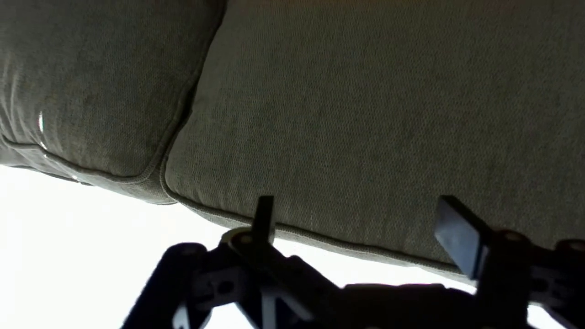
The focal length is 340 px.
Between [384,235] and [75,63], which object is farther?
[75,63]

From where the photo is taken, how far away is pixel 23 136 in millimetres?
502

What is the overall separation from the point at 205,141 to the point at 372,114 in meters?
0.202

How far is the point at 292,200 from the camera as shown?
0.365 m

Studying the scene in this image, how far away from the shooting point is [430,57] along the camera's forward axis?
341 mm

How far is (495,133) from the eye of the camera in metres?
0.315

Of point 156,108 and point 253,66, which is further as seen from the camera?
point 156,108

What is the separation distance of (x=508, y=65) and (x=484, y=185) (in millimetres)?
119

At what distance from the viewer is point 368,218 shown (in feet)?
1.119

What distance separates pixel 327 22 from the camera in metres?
0.380

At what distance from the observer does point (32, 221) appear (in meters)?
0.868

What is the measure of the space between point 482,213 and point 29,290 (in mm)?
1036

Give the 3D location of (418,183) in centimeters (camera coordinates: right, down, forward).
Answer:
(12.1, 1.6, 32.7)

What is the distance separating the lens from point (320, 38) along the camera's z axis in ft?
1.243

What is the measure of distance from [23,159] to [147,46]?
36.3cm

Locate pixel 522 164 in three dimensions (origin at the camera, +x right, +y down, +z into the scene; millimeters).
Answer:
(208, -2, 306)

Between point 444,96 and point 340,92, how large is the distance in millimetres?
103

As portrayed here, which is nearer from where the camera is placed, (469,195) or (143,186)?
(469,195)

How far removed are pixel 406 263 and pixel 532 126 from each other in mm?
173

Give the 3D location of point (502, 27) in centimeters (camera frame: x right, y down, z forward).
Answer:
(20.5, -13.7, 33.0)

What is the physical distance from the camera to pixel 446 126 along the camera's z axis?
32.6 centimetres

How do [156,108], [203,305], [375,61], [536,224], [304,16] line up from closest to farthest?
[203,305] → [536,224] → [375,61] → [304,16] → [156,108]

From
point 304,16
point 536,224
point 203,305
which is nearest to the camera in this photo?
point 203,305
